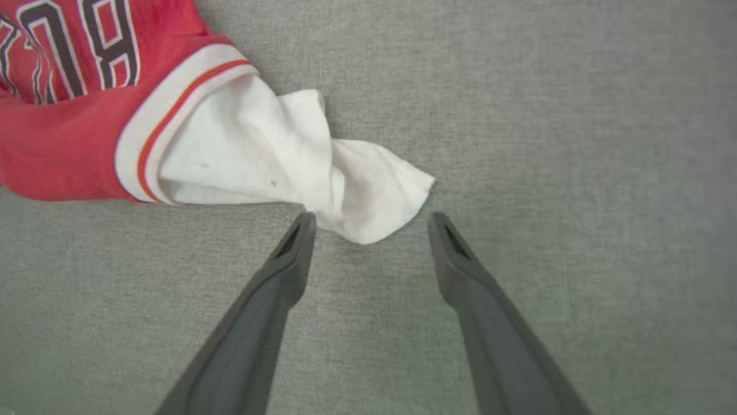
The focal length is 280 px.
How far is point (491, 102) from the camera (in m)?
0.129
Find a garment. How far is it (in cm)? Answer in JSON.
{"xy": [147, 120], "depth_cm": 11.0}
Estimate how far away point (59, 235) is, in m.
0.164
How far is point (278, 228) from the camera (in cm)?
13.7
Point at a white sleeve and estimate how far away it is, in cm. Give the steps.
Location: (254, 153)
Opposite edges: (178, 130), (431, 185)
Apparent size = sqrt((431 - 178)**2 + (185 - 130)**2) = 259 px
Actual size ~ 11.0 cm
Depth = focal length * actual size / apparent size = 280 * 11.0 / 259 = 11.9 cm
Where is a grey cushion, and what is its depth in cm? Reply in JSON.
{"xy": [556, 102], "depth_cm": 12.5}
